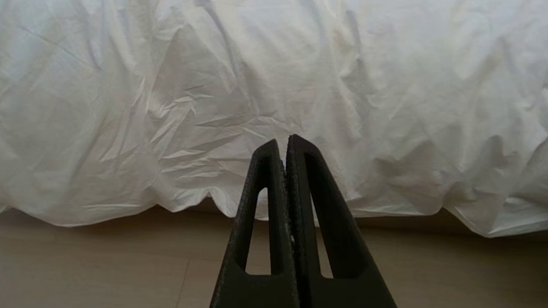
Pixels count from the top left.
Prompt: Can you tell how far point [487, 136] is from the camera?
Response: 57.4 cm

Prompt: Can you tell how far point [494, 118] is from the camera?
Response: 56.5 cm

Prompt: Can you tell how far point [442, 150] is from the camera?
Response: 58.9 cm

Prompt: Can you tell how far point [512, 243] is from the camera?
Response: 94.9 cm

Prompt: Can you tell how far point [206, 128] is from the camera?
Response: 64.4 cm

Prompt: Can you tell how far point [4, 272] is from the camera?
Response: 87.1 cm

